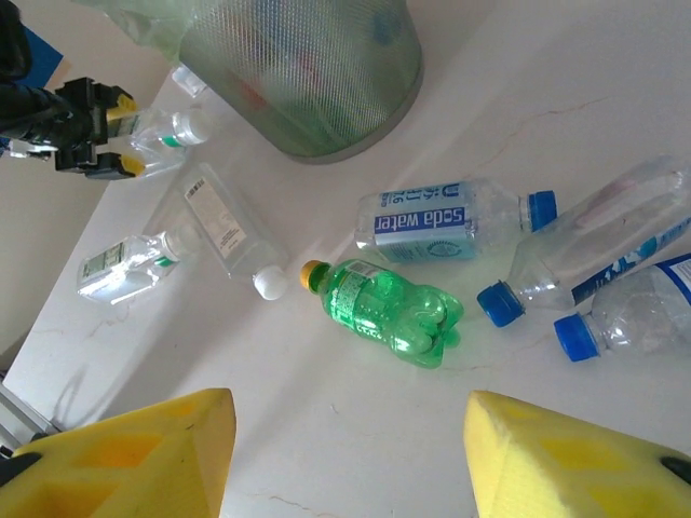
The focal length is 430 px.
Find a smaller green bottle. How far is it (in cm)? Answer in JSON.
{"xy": [408, 317], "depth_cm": 31.5}
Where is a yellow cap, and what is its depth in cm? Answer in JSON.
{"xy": [310, 264], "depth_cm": 40.9}
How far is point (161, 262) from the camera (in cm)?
51.8
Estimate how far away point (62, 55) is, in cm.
66.6
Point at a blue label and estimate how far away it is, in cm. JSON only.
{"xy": [655, 243], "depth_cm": 27.5}
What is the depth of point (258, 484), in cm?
38.0
